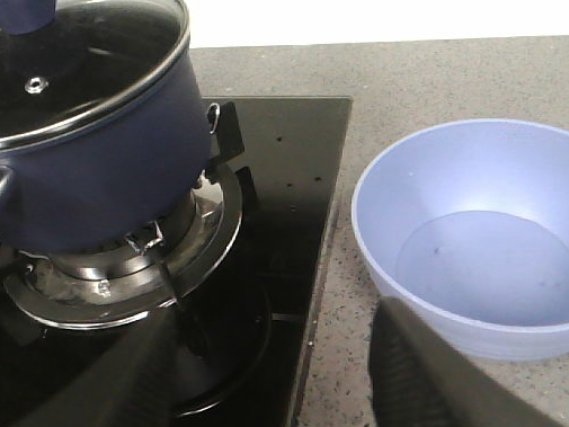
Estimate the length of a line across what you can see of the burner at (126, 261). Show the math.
True size: about 15.8 cm
Endpoints: (17, 303), (240, 218)
Size in the image = sqrt((240 - 17)^2 + (303 - 218)^2) = 239 px
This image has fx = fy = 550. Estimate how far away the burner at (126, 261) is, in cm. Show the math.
Distance from the camera = focal length * true size / size in the image = 550 * 15.8 / 239 = 36.4 cm
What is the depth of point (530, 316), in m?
0.304
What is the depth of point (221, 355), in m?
0.322
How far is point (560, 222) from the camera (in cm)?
32.9
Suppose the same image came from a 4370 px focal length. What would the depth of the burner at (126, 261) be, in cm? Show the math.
Distance from the camera = focal length * true size / size in the image = 4370 * 15.8 / 239 = 288.9 cm
